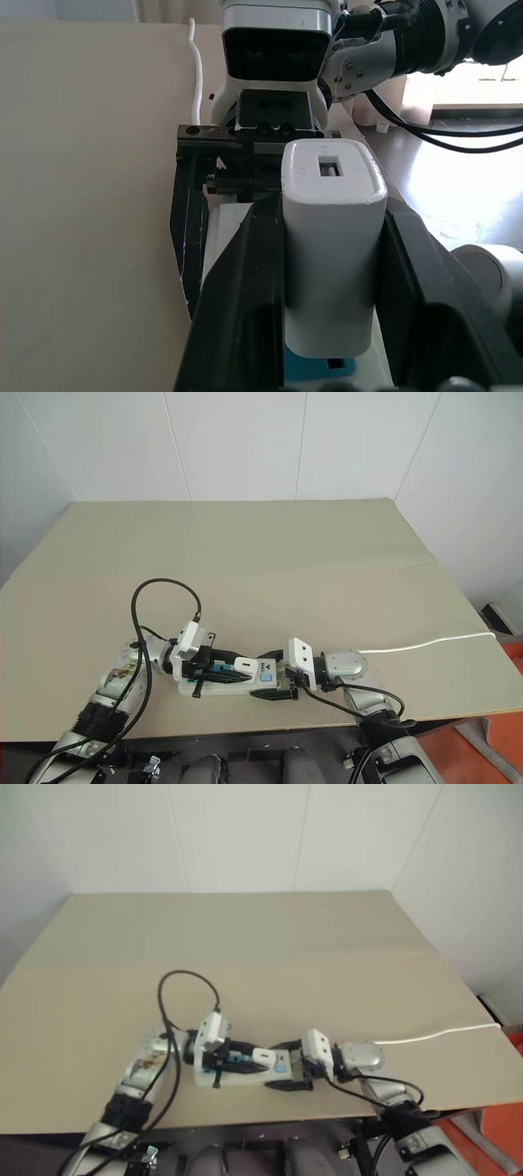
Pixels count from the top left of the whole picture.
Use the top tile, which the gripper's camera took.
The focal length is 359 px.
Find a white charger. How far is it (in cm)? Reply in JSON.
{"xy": [329, 248], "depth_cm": 7.5}
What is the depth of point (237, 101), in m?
0.19
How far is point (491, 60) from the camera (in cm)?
27.8
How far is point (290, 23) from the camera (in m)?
0.13
